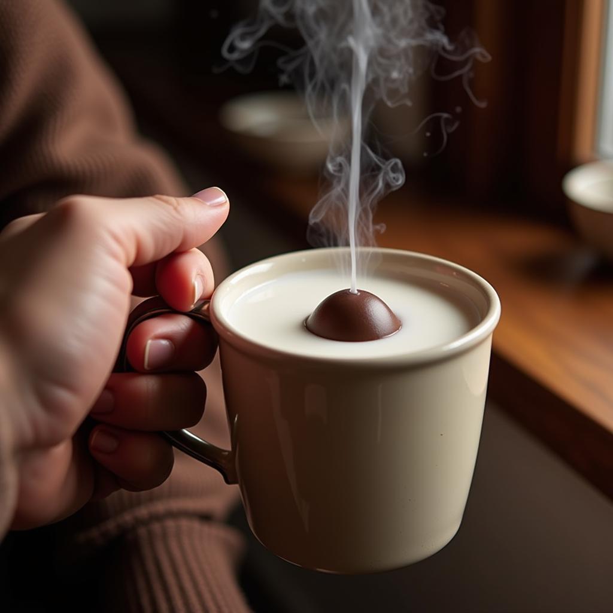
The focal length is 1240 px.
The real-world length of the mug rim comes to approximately 82 mm.
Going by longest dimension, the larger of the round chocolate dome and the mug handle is the mug handle.
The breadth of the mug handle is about 35 mm.
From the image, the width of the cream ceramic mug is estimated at 98 mm.
